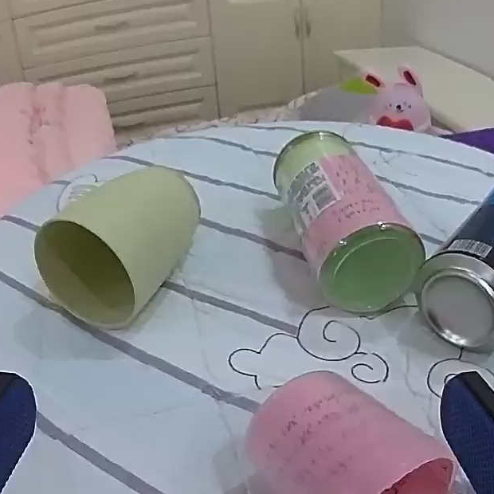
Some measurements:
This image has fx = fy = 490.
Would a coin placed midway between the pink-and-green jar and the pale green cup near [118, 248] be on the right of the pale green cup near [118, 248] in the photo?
Yes.
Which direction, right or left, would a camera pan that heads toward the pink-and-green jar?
Right.
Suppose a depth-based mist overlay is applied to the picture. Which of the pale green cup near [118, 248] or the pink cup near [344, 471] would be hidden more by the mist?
The pale green cup.
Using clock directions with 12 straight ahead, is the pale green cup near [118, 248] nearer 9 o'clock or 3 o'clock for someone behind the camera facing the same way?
9 o'clock.
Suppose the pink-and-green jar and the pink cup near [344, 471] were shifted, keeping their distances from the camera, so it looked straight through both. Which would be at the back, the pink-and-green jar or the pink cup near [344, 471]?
The pink-and-green jar.
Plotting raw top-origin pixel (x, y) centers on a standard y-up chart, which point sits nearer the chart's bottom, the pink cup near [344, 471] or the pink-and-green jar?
The pink-and-green jar.
